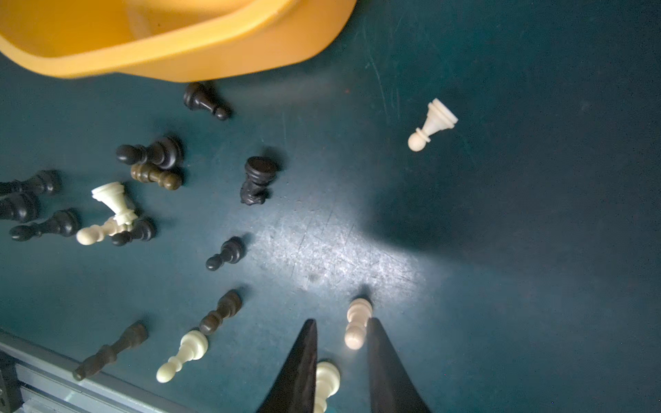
> To center the gripper on the black pawn at pixel x=232, y=250, go left or right?
left
> To center the gripper on the white pawn at pixel x=441, y=119, go left or right?
right
> depth from camera for the black pawn at pixel x=232, y=250
Answer in centimeters.
roughly 16.1 centimeters
